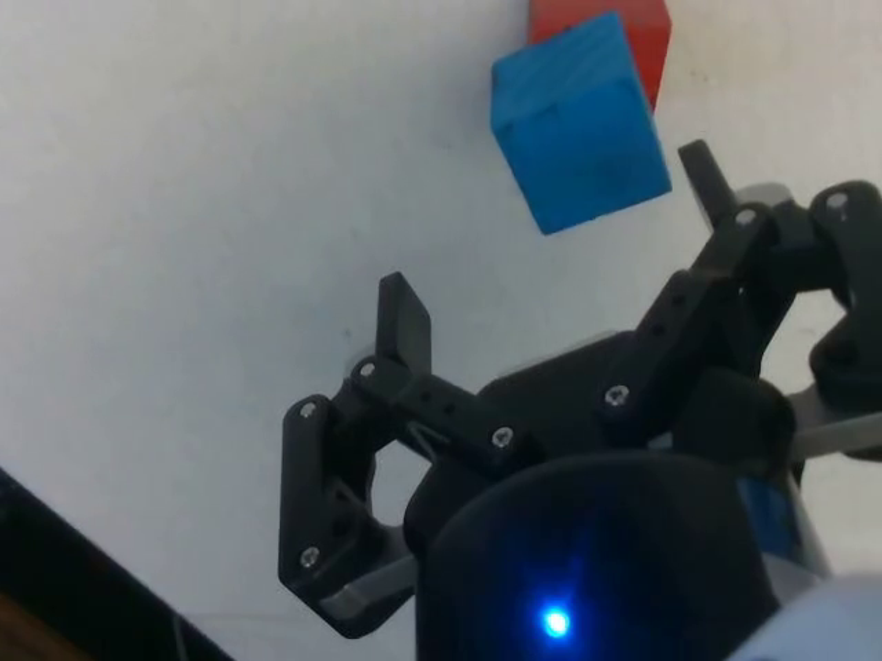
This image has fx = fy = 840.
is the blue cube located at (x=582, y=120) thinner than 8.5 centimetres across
Yes.
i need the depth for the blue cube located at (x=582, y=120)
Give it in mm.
It's roughly 272 millimetres from the lens.
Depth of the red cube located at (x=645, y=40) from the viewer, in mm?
Approximately 307 millimetres.
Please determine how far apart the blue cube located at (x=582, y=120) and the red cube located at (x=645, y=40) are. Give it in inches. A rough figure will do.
roughly 2 inches
